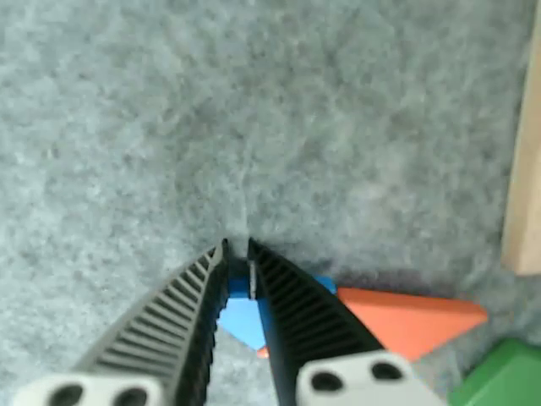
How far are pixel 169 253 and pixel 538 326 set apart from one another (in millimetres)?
145

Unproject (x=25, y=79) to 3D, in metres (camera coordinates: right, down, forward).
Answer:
(-0.060, -0.031, 0.098)

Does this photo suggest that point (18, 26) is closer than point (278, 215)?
Yes

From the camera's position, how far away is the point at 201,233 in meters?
0.124

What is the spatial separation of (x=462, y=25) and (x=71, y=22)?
3.78 inches

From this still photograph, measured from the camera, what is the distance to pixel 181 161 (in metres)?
0.111

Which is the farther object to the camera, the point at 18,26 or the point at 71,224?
the point at 71,224

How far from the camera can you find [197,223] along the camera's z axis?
0.122 m

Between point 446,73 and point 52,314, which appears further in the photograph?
point 52,314

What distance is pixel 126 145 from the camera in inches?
4.24

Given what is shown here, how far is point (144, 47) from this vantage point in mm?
95

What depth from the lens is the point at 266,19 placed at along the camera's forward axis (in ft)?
0.308

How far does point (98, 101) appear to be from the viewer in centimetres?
10.1

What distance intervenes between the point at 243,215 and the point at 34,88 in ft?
0.217

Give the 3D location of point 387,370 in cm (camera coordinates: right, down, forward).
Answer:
(2.4, 3.3, 7.5)

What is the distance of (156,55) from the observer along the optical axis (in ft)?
0.315

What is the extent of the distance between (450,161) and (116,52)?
9.8 centimetres

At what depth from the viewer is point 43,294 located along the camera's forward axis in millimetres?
135

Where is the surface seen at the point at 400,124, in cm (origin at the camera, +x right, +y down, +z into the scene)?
(3.9, -2.1, 10.9)

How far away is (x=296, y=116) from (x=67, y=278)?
0.309 ft

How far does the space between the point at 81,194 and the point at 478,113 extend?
0.385 feet
